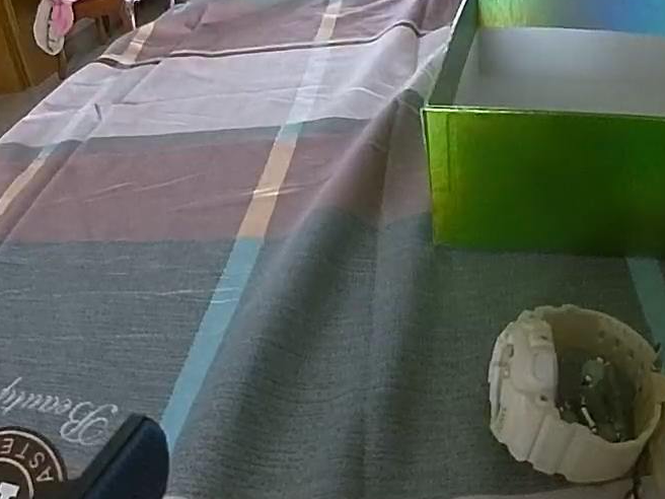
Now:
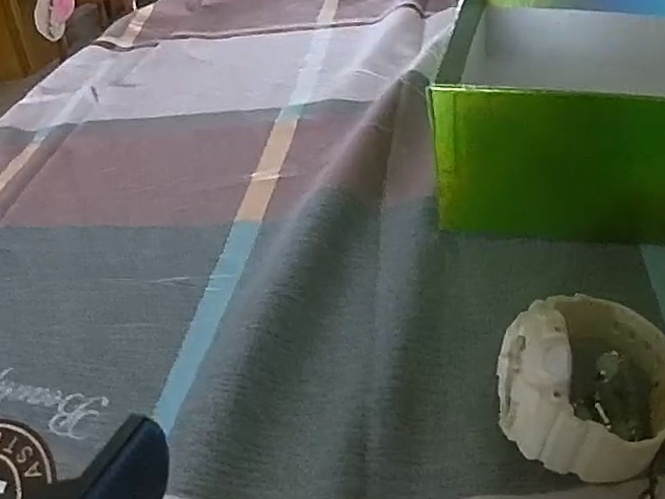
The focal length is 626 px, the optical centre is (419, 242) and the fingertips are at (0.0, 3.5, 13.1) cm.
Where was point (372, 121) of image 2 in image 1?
[369, 139]
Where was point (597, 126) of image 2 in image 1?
[588, 143]
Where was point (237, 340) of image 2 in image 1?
[241, 351]
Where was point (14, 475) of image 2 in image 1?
[27, 479]
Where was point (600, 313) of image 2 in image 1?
[586, 323]
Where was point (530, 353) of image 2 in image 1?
[519, 360]
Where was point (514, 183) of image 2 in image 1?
[505, 199]
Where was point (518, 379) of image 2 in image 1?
[507, 384]
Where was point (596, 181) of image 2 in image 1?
[588, 196]
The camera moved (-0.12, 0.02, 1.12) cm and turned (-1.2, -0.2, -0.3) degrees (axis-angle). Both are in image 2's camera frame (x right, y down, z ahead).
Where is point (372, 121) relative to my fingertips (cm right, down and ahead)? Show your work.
Same point in image 1: (369, 139)
Lens distortion: small
Without the rotation = (369, 139) rotated by (1.2, 0.2, 0.3) degrees = (372, 125)
Shift in y = 125 - 121 = 4 px, too small to triangulate
Estimated depth ~ 34.5 cm
Right of the camera = (x - centre x) * depth / focal length = (372 - 419) * 34.5 / 626 = -2.6 cm
Down from the camera = (y - centre y) * depth / focal length = (121 - 242) * 34.5 / 626 = -6.7 cm
From the fingertips = (right, down, depth) - fingertips = (-2.6, -6.7, 34.5) - (0.0, 3.5, 13.1) = (-2.6, -10.2, 21.4) cm
Would closing now pinch that exact spot? no
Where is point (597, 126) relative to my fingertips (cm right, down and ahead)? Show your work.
Same point in image 1: (588, 143)
Lens distortion: too large to triangulate
Estimated depth ~ 23.5 cm
Right of the camera ~ 7.0 cm
Down from the camera ~ -4.5 cm
From the fingertips = (right, down, depth) - fingertips = (7.0, -4.5, 23.5) - (0.0, 3.5, 13.1) = (7.0, -8.0, 10.4) cm
Would closing now pinch that exact spot? no
